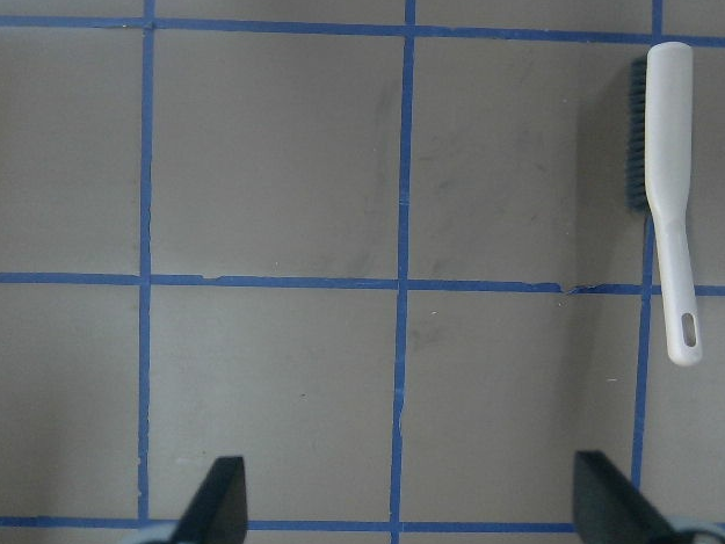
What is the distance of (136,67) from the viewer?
0.495 metres

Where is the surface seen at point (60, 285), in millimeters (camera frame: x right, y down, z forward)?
(-282, 13, 505)

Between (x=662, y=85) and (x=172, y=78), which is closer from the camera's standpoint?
(x=662, y=85)

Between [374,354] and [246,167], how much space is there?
213 mm

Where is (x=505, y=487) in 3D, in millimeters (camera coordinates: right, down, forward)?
(139, 210, 523)

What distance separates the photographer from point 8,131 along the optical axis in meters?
0.496

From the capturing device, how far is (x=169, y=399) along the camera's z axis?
0.513 m

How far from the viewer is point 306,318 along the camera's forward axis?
51.1cm

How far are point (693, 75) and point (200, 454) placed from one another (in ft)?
1.931

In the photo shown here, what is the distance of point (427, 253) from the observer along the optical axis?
0.509 metres

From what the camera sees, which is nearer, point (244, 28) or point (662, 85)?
point (662, 85)

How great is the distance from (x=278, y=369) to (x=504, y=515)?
262 millimetres

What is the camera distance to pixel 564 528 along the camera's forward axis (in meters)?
0.526

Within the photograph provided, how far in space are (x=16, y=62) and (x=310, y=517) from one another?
19.97 inches

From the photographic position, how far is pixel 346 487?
1.707 feet

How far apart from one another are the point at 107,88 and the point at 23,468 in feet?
1.206

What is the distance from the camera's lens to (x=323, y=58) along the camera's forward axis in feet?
1.632

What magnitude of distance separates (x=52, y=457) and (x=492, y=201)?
484mm

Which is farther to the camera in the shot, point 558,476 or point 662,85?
point 558,476

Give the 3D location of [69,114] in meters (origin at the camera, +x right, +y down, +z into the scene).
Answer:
(-0.270, -0.145, 0.496)

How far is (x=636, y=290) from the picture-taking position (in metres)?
0.514
